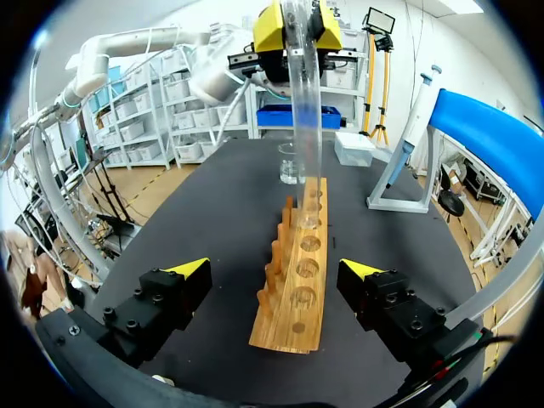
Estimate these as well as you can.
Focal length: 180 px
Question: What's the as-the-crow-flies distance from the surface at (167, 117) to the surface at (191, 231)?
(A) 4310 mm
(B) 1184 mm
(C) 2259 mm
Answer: C

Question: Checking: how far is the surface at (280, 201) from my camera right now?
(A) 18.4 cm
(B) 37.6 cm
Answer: B

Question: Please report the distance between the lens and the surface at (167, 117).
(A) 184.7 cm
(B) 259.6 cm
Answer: A

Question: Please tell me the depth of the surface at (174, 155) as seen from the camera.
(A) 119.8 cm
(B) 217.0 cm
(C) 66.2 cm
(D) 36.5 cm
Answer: B

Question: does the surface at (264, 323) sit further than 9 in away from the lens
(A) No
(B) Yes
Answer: A

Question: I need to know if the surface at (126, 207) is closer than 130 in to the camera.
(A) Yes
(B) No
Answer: A

